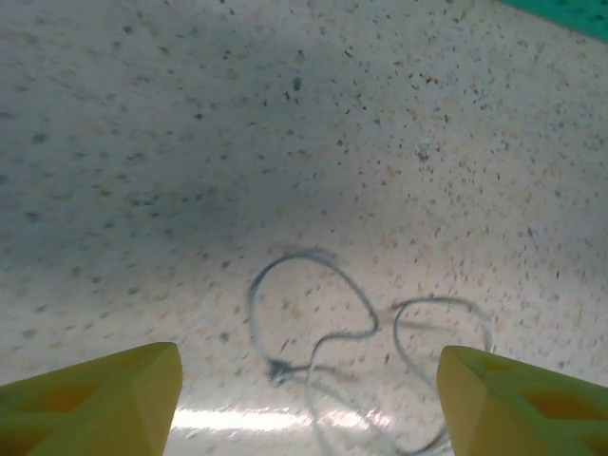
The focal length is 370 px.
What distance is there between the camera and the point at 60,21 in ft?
0.412

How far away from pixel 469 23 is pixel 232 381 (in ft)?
0.622

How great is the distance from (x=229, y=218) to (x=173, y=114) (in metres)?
0.044

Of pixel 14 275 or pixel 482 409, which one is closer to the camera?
pixel 482 409

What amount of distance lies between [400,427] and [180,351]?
0.347ft

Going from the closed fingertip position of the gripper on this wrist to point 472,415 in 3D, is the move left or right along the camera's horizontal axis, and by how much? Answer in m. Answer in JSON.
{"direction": "right", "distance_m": 0.034}

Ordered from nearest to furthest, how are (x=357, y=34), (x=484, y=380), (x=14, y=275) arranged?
(x=484, y=380) → (x=14, y=275) → (x=357, y=34)

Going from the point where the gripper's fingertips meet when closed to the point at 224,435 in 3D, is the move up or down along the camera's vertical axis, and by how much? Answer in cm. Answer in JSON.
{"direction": "down", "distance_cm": 4.9}

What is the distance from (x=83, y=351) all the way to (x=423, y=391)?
0.144 m

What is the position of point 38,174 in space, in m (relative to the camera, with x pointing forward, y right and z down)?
(0.126, -0.091, -0.018)

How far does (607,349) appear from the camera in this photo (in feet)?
0.663

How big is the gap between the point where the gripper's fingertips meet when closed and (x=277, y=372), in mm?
65

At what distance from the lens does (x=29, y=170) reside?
125mm

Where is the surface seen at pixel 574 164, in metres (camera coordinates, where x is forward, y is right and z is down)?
(0.190, 0.141, -0.033)

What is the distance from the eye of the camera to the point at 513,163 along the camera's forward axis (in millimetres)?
180

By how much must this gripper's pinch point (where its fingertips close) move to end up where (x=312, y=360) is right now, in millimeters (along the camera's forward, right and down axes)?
(62, 2, 22)

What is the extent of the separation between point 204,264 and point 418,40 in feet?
0.438

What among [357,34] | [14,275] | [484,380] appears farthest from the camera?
[357,34]

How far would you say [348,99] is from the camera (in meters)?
0.155

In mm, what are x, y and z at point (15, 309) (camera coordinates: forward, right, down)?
(125, -99, 28)

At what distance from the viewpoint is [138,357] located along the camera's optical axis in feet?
0.266

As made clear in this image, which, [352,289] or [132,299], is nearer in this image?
[132,299]

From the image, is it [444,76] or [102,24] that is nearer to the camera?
[102,24]

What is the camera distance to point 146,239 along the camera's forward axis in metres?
0.136

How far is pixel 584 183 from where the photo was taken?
0.193 meters

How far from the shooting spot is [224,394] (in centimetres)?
14.6

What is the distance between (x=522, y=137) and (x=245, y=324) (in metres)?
0.158
